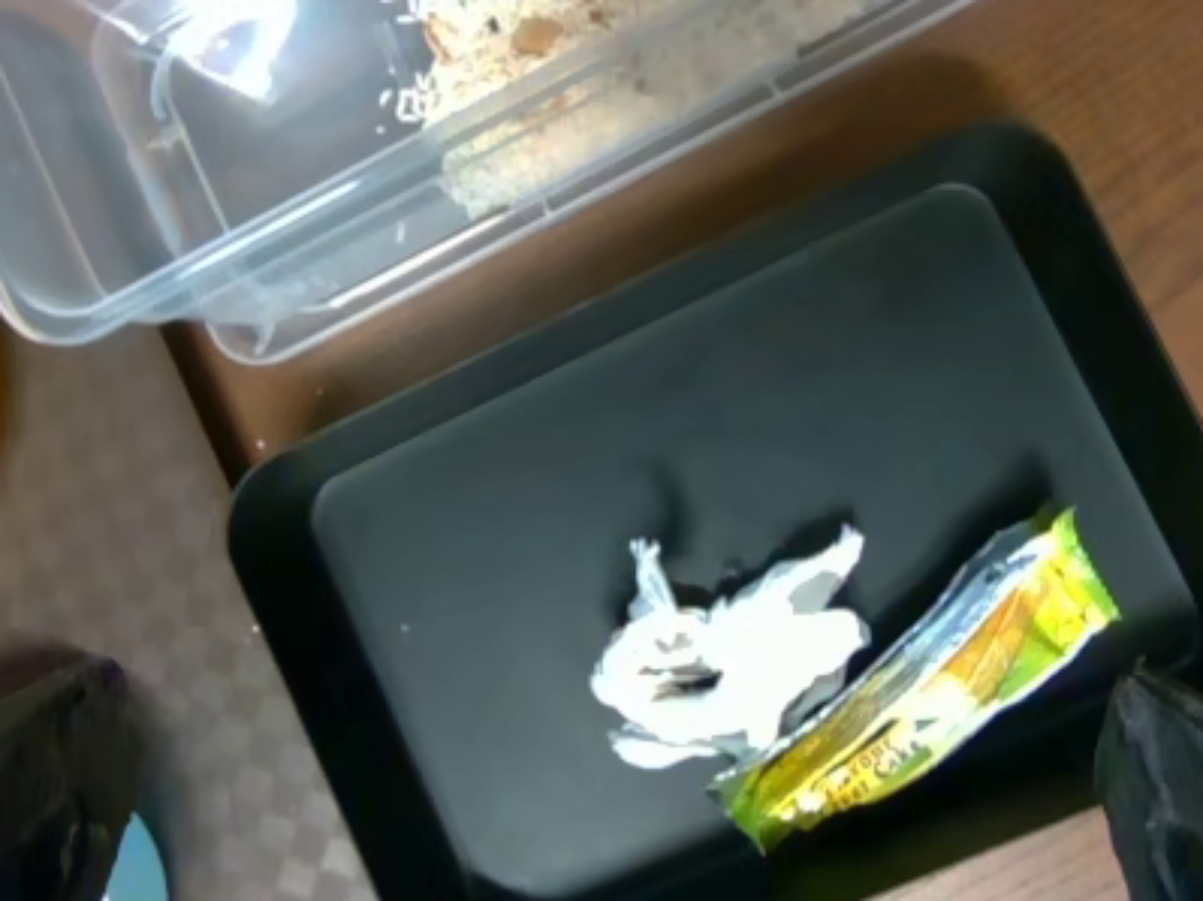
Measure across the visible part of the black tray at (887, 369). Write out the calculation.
Actual span ≈ 27.5 cm
Opposite edges: (332, 781), (1185, 399)
Span in the image = √((1185 − 332)² + (781 − 399)²) = 935 px
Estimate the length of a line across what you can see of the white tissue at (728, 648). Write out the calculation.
Actual span ≈ 8.1 cm
Opposite edges: (605, 656), (867, 641)
Span in the image = √((867 − 605)² + (656 − 641)²) = 262 px
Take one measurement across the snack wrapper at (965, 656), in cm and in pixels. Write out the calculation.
Actual span ≈ 13.1 cm
Opposite edges: (755, 841), (1084, 553)
Span in the image = √((1084 − 755)² + (841 − 553)²) = 437 px
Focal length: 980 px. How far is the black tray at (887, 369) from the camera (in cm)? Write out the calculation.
Distance from the camera = focal length × actual span / span in the image = 980 × 27.5 / 935 = 28.8 cm
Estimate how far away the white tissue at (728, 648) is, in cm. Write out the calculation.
Distance from the camera = focal length × actual span / span in the image = 980 × 8.1 / 262 = 30.3 cm
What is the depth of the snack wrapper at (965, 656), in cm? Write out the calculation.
Distance from the camera = focal length × actual span / span in the image = 980 × 13.1 / 437 = 29.4 cm
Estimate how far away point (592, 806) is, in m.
0.317
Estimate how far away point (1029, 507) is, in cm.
30.2
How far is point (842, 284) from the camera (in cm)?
31.2
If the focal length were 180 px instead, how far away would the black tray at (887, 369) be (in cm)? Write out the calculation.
Distance from the camera = focal length × actual span / span in the image = 180 × 27.5 / 935 = 5.3 cm
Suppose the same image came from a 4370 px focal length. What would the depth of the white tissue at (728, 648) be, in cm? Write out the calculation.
Distance from the camera = focal length × actual span / span in the image = 4370 × 8.1 / 262 = 135.1 cm
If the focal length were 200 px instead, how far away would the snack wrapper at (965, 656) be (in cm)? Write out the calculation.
Distance from the camera = focal length × actual span / span in the image = 200 × 13.1 / 437 = 6.0 cm
